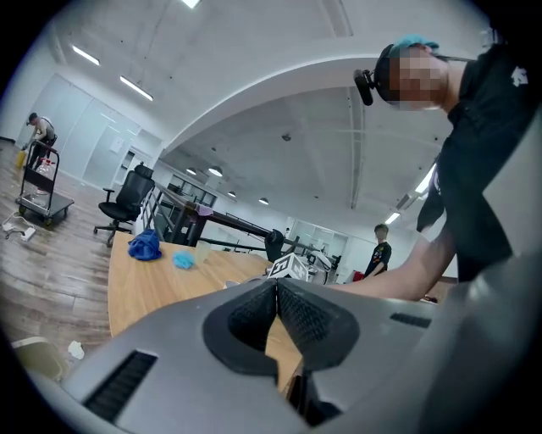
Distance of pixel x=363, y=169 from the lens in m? 2.89
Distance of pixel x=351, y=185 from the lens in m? 3.69
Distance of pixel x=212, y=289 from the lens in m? 0.43
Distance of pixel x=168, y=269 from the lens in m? 0.40
